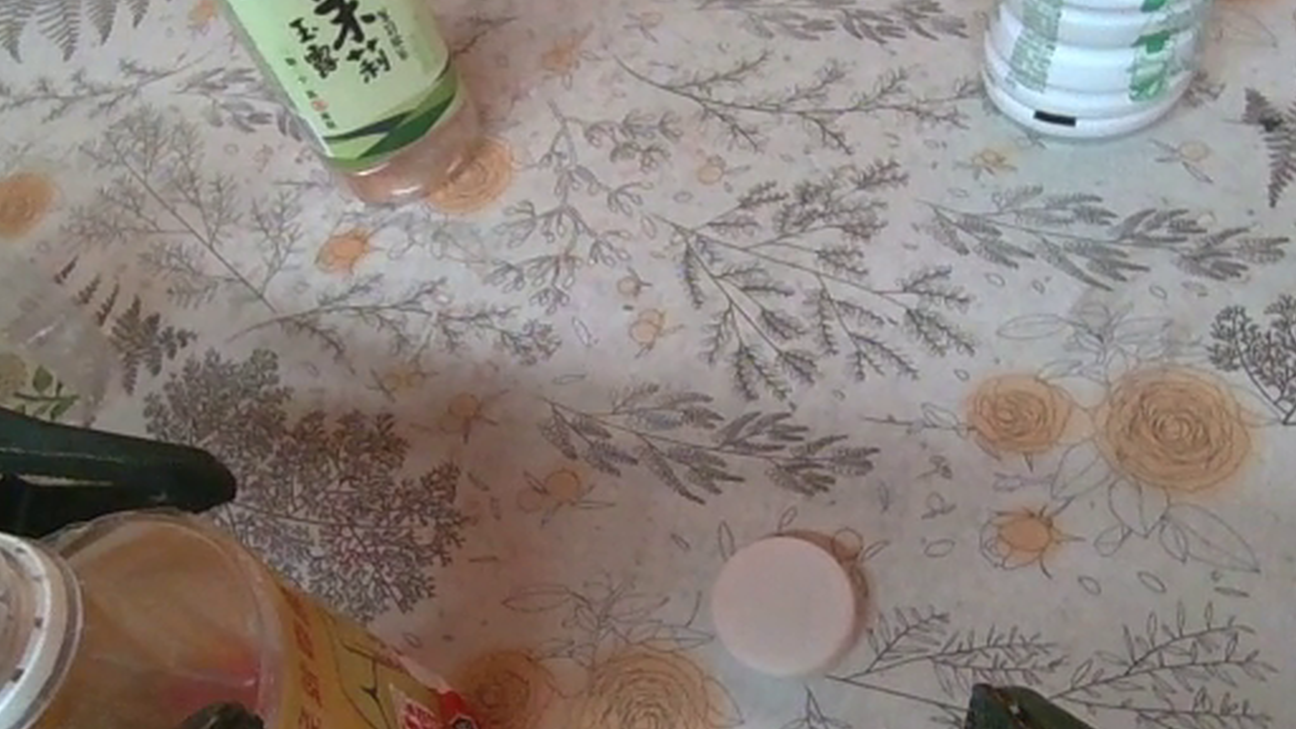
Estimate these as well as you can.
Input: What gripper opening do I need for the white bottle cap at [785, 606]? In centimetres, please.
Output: 3.9
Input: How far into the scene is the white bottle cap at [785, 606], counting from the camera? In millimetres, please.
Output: 268
